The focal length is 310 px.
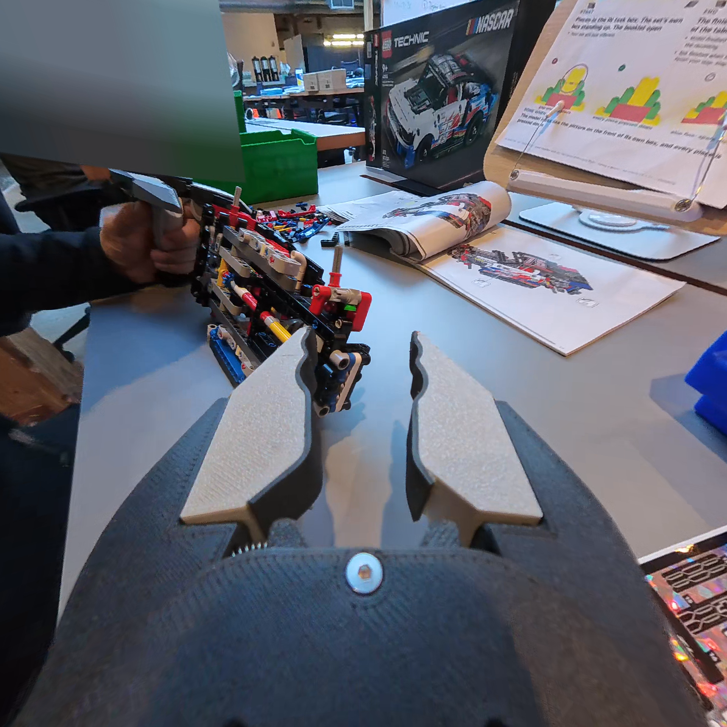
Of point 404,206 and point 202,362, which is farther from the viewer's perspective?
point 404,206

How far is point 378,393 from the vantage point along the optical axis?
24.1 centimetres

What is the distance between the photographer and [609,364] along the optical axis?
25.2cm

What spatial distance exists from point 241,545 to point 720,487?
26.1 cm

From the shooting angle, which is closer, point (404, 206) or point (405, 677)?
point (405, 677)

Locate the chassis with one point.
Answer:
[275,291]

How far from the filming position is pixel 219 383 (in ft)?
0.846

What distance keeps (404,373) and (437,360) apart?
0.145 meters

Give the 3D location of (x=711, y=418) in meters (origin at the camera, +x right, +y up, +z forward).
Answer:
(0.230, -0.037, 0.202)

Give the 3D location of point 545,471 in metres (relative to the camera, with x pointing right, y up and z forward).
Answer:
(0.043, -0.025, 0.072)

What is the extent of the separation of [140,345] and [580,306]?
17.52 inches

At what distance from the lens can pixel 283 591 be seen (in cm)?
4.7

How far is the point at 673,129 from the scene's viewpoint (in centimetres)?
32.1

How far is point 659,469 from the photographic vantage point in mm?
186

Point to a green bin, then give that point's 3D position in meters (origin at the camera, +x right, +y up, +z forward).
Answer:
[275, 165], at (-0.175, 0.393, 0.605)

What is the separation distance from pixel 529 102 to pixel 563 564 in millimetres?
572

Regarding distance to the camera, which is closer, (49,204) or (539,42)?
(539,42)

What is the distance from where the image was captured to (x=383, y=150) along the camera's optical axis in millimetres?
786

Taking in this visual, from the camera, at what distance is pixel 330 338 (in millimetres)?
163

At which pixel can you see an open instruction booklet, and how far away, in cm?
(511, 275), 36.3 cm

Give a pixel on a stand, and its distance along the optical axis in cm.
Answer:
(629, 98), 34.6 cm
